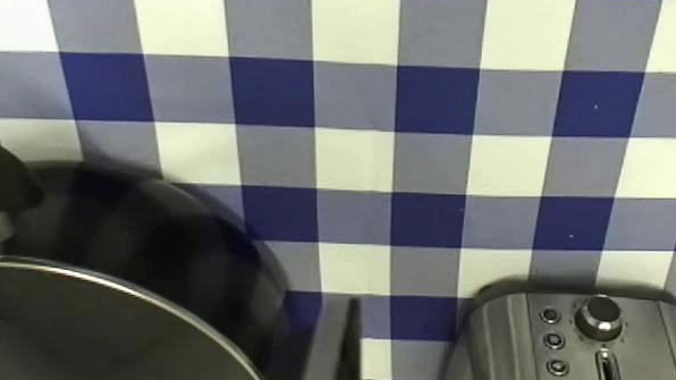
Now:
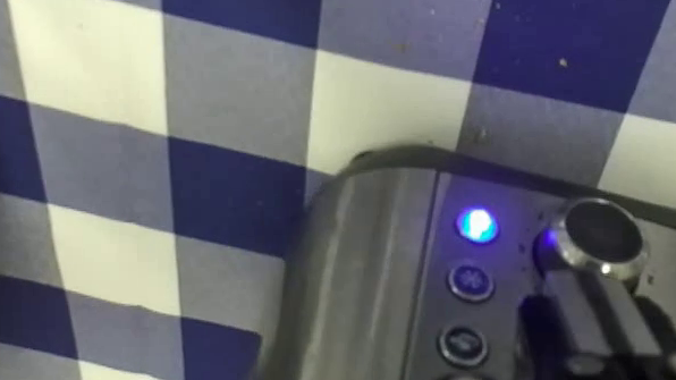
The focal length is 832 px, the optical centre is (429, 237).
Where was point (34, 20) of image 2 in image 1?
[330, 257]
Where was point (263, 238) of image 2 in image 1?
[438, 333]
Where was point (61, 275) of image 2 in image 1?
hidden
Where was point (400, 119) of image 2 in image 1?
[500, 268]
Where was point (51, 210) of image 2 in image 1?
hidden
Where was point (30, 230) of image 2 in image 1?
hidden
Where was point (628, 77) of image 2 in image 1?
[600, 237]
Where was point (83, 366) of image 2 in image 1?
out of view
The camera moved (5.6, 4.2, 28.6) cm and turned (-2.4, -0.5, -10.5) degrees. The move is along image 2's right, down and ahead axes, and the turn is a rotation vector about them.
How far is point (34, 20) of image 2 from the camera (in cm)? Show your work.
In image 1: (330, 257)
Lens distortion: small
With the camera's turn undone = (330, 257) rotated by (2.4, 0.5, 10.5) degrees = (338, 205)
Disparity in x = 338 - 34 = 304 px
Pixels from centre = 338 - 429 = -91 px
Depth = (focal length * move right - pixels from centre * move ahead) / disparity = (832 * 5.6 - (-91) * 28.6) / 304 = (4659.2 - (-2602.6)) / 304 = 7261.8 / 304 = 23.9 cm
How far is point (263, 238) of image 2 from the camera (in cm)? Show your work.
In image 1: (438, 333)
Lens distortion: small
With the camera's turn undone = (438, 333) rotated by (2.4, 0.5, 10.5) degrees = (431, 299)
Disparity in x = 431 - 263 = 168 px
Pixels from centre = 431 - 429 = 2 px
Depth = (focal length * move right - pixels from centre * move ahead) / disparity = (832 * 5.6 - 2 * 28.6) / 168 = (4659.2 - 57.2) / 168 = 4602 / 168 = 27.4 cm
